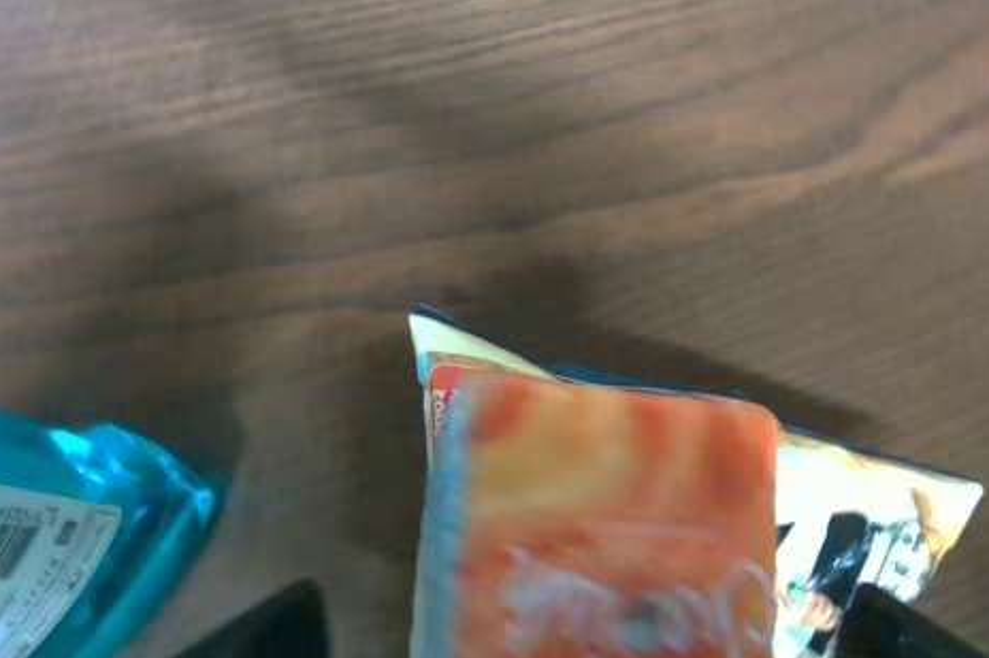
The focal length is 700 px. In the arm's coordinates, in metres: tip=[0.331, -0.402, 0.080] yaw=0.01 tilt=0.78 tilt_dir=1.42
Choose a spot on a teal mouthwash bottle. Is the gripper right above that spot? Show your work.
Teal mouthwash bottle: pixel (50, 518)
Spot straight below the gripper: (520, 613)
Error right in the picture: about -0.081 m
Error up in the picture: about 0.014 m
Picture right, in the arm's axes = (cos(yaw), sin(yaw)) = (cos(0.01), sin(0.01)) = (1.000, 0.010)
Picture up, in the arm's axes = (-sin(yaw), cos(yaw)) = (-0.010, 1.000)
Move = error right * picture right + error up * picture up = -0.081 * (1.000, 0.010) + 0.014 * (-0.010, 1.000) = (-0.081, 0.013) m
New position = tip + move = (0.331, -0.402) + (-0.081, 0.013) = (0.250, -0.389) m
Distance to move = sqrt((-0.081)^2 + 0.013^2) = 0.082 m
Lined up (within 0.02 m)? 0.082 >= 0.02, so no
